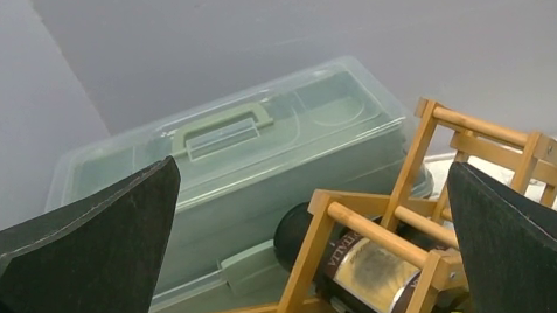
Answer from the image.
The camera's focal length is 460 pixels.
<question>Which vertical line of a 3x3 composition grid lies farther from the bottle located at column 367, row 283: left or right?</question>
<answer>Left.</answer>
<question>To blur out the part of the rack located at column 535, row 155 for privacy, which half of the image can stay sharp, right or left?</question>
<answer>Left.</answer>
